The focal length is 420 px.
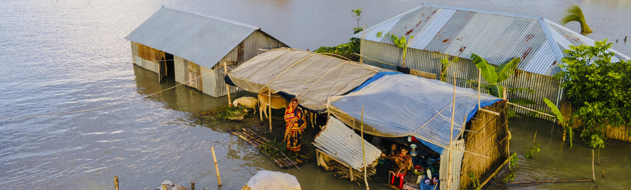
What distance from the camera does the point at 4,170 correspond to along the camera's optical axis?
37.1 ft

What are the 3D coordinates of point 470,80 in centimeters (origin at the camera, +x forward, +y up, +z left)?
(1380, 47, -505)

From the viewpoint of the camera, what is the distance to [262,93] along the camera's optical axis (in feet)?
43.8

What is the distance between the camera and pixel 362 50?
1847cm

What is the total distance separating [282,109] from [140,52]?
9.36 metres

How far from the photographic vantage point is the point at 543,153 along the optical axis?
1201 centimetres

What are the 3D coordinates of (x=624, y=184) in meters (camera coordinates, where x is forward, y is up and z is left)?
(10.32, -2.19, -7.56)

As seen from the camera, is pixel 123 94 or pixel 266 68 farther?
pixel 123 94

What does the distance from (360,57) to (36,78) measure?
14861mm

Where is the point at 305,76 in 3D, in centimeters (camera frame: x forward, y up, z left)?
(1291, 55, 32)

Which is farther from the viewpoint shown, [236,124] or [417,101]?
[236,124]

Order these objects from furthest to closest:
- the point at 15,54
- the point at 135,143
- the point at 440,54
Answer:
the point at 15,54 > the point at 440,54 > the point at 135,143

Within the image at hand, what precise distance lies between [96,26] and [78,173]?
24.7 m

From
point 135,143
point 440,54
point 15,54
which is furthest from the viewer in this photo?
point 15,54

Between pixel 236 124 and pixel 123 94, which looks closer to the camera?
pixel 236 124

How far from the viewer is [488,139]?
10109mm

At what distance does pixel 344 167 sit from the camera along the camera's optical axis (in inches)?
425

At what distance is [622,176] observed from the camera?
10.7 meters

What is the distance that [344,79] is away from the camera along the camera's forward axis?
40.6 feet

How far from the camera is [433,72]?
16.0 meters

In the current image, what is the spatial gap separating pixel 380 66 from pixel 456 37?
3.56m

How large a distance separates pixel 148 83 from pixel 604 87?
1698cm

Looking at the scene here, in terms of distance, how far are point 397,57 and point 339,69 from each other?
4921mm
